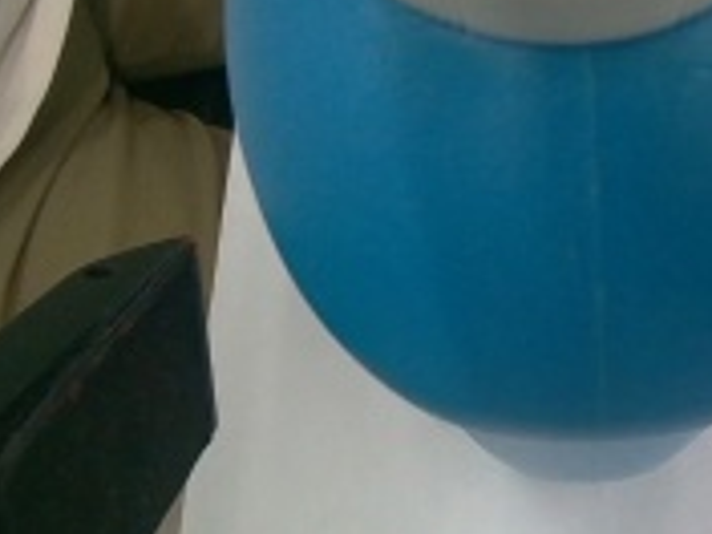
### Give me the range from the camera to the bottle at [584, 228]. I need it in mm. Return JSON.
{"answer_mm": 49}

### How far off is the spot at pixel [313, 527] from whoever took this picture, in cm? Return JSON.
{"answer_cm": 22.1}

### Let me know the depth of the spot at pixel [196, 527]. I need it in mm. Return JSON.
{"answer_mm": 228}

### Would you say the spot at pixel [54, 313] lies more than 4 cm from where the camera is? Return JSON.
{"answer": true}

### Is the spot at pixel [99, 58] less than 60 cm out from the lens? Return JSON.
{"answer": true}

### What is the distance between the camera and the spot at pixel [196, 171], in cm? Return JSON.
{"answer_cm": 39.1}

